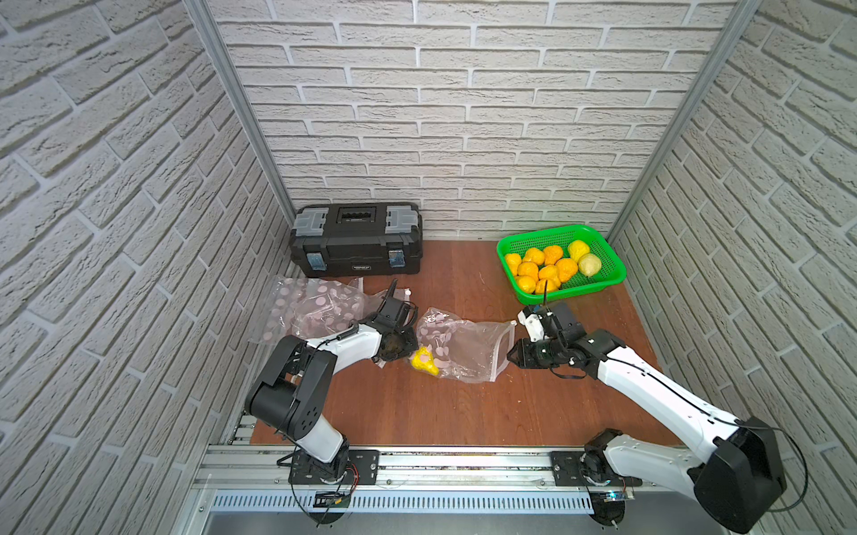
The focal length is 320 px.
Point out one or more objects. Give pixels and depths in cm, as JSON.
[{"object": "black plastic toolbox", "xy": [359, 238], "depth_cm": 99.2}]
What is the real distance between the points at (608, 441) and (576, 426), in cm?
17.0
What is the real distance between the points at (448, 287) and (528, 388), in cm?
39.9
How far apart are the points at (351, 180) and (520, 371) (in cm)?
79.9
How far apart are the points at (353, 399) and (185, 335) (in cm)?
41.2
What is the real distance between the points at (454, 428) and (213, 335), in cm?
63.7
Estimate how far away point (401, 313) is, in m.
0.777
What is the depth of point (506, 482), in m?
0.750
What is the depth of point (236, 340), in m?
0.880
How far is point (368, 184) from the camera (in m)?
1.088
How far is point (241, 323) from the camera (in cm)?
89.8
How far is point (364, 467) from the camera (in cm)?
75.4
